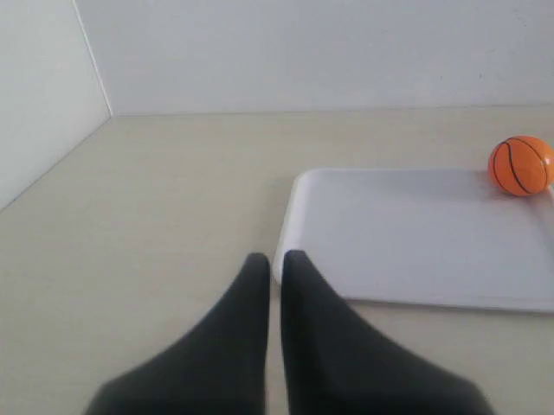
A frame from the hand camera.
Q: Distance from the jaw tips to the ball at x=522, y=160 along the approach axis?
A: To be level with the ball at x=522, y=160, the gripper must still advance 11.3 in.
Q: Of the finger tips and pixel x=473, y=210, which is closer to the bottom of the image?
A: The finger tips are nearer the bottom of the image than pixel x=473, y=210.
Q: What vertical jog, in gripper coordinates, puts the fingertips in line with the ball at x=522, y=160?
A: The TCP, moving up or down in the tool frame to center on the ball at x=522, y=160, needs to go 1.8 in down.
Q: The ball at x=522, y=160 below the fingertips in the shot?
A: No.
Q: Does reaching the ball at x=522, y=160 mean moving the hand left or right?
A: To reach the ball at x=522, y=160, the hand has to go right.
